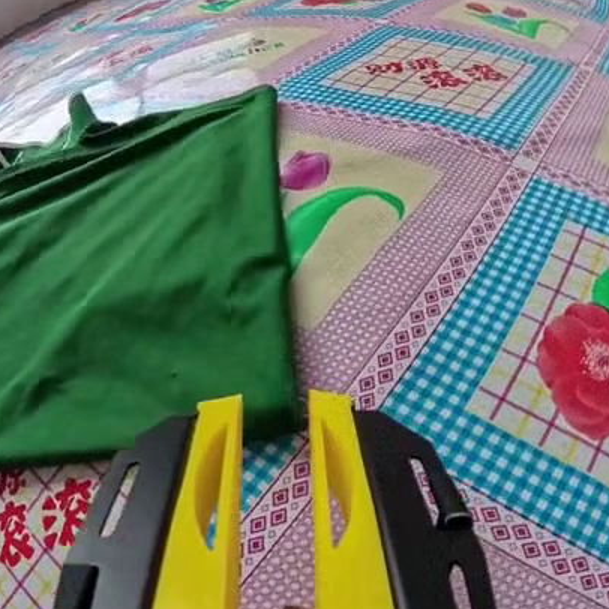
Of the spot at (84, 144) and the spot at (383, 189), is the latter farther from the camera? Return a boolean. False
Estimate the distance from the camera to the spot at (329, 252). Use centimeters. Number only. 37.0
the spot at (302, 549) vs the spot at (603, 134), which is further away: spot at (603, 134)
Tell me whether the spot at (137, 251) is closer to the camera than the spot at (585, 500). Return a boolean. False
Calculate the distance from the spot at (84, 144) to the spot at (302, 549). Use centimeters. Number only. 58.0
